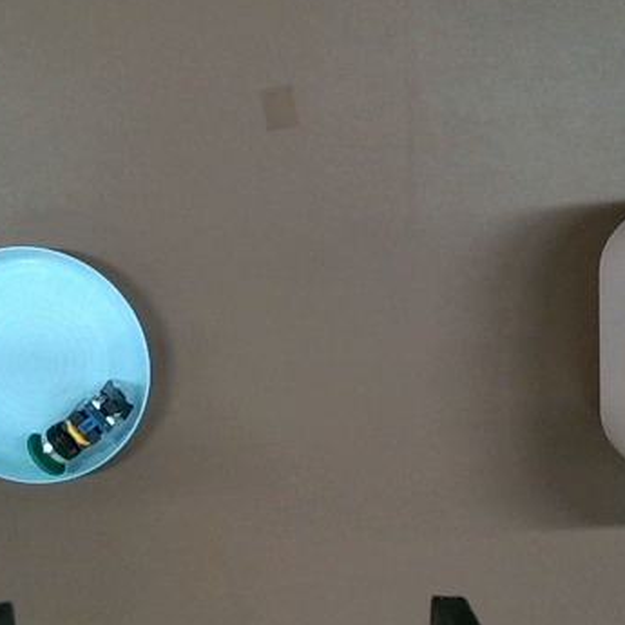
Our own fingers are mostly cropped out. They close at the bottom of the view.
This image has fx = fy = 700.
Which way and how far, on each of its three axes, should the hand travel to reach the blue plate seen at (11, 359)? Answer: 0.195 metres to the left, then 0.018 metres up, then 0.390 metres forward.
